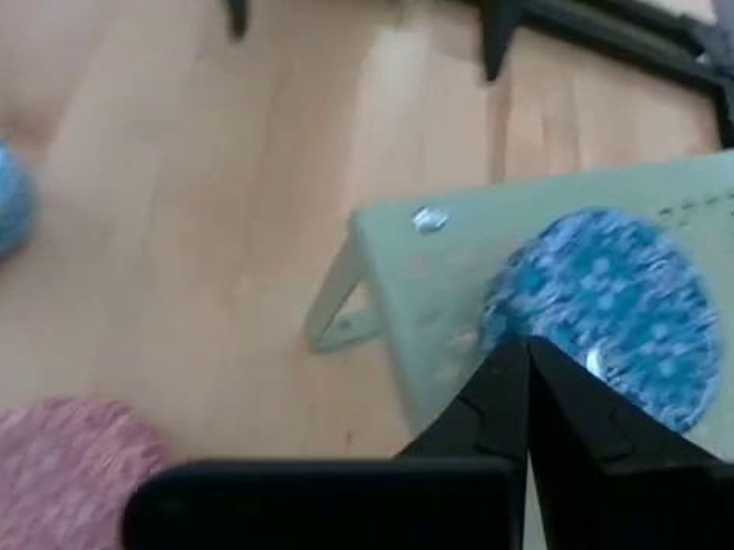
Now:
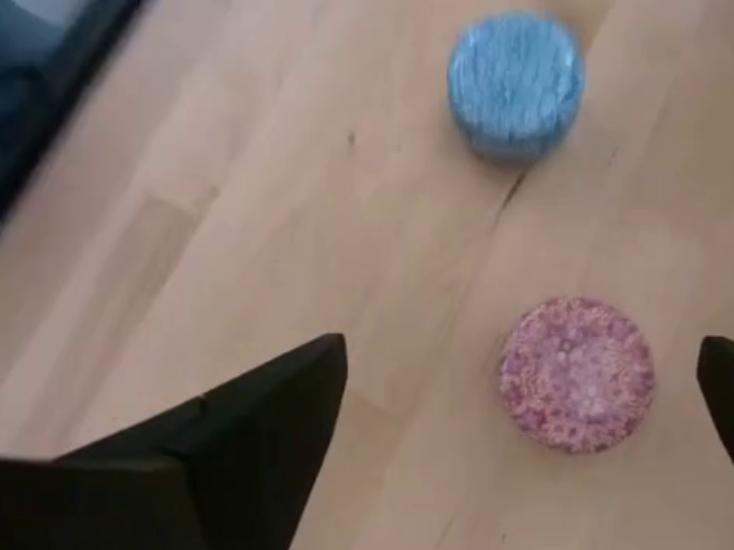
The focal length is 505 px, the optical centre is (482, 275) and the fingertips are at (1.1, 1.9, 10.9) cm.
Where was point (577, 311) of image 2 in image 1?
[40, 419]
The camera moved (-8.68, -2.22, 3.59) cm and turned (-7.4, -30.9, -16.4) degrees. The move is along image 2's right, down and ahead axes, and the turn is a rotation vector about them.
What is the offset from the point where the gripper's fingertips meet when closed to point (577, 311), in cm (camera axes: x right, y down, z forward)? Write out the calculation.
In image 1: (40, 419)
Lens distortion: small
Corrected for the turn = (40, 419) rotated by (7.4, 30.9, 16.4) degrees = (383, 260)
Disparity in x = 383 - 577 = -194 px
Pixels from centre = 383 - 482 = -99 px
Depth = (focal length · move right - pixels from centre · move ahead) / disparity = (505 · (-8.68) - (-99) · 3.59) / (-194) = (-4383.4 - (-355.41)) / (-194) = -4027.99 / (-194) = 20.8 cm
Right of the camera = (x - centre x) · depth / focal length = (577 - 482) · 20.8 / 505 = 3.9 cm
Down from the camera = (y - centre y) · depth / focal length = (311 - 275) · 20.8 / 505 = 1.5 cm
Offset = (right, down, depth) - fingertips = (3.9, 1.5, 20.8) - (1.1, 1.9, 10.9) = (2.8, -0.4, 9.9) cm
Between the fingers? no
